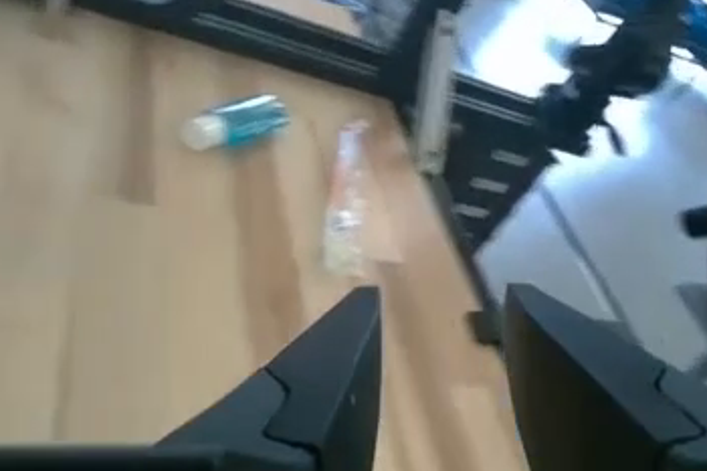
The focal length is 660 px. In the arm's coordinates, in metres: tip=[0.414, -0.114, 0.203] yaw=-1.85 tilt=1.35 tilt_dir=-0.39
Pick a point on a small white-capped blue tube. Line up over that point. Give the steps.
Small white-capped blue tube: at (239, 122)
Going straight down, the gripper lands: below the image
Gap right in the image ~ -0.043 m
Gap up in the image ~ 0.343 m
Image right, in the arm's axes = (cos(yaw), sin(yaw)) = (cos(-1.85), sin(-1.85)) = (-0.276, -0.961)
Image up, in the arm's axes = (-sin(yaw), cos(yaw)) = (0.961, -0.276)
Move = gap right * image right + gap up * image up = -0.043 * (-0.276, -0.961) + 0.343 * (0.961, -0.276) = (0.341, -0.053) m
Target = tip + move = (0.414, -0.114) + (0.341, -0.053) = (0.755, -0.167) m
Length of the move = sqrt(0.341**2 + (-0.053)**2) = 0.345 m
Already lined up (within 0.02 m)? 0.345 >= 0.02, so no
